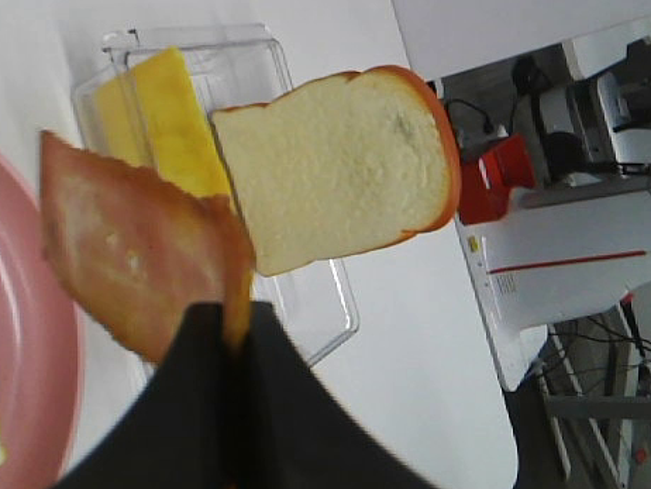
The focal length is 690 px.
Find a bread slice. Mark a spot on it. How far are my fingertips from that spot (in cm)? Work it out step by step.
Where the fingertips would meet: at (223, 352), depth ≈ 12.1 cm
Bread slice: at (344, 165), depth ≈ 38.3 cm
Forward = object depth − fingertip depth = 38.3 − 12.1 = 26.2 cm
Right of the fingertips ≈ 6.6 cm
Down from the fingertips ≈ -3.4 cm
Distance = √(forward² + right² + down²) = √(26.2² + 6.6² + (-3.4)²) = 27.2 cm
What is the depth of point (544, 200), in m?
1.80
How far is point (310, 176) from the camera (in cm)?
39.4
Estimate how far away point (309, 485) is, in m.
0.07
